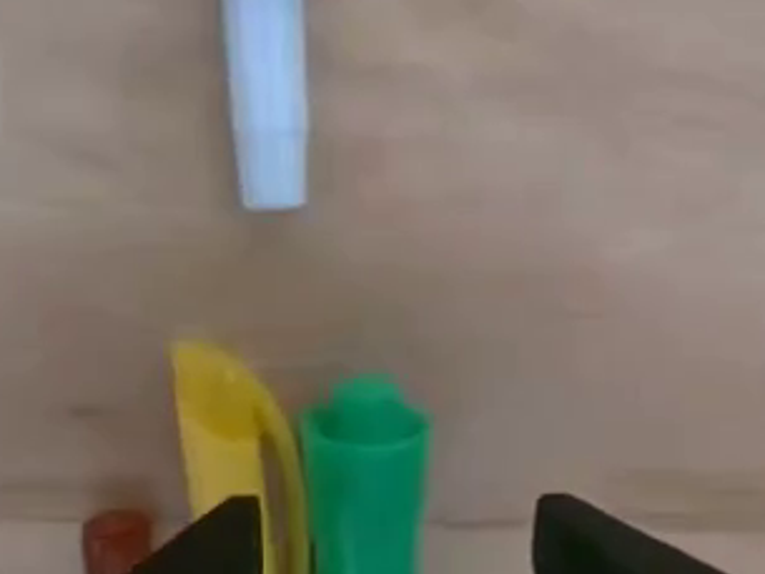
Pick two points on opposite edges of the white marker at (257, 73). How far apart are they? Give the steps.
True size ~ 1.0 cm
Edges: (226, 74), (306, 72)
Size in the image = sqrt((306 - 226)**2 + (74 - 72)**2) = 80 px
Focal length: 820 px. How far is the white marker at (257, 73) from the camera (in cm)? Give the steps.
Depth = focal length * true size / size in the image = 820 * 1.0 / 80 = 10.2 cm
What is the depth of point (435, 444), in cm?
13.3
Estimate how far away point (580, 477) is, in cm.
13.9
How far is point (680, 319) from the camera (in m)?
0.130
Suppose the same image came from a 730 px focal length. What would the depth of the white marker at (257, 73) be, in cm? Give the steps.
Depth = focal length * true size / size in the image = 730 * 1.0 / 80 = 9.1 cm
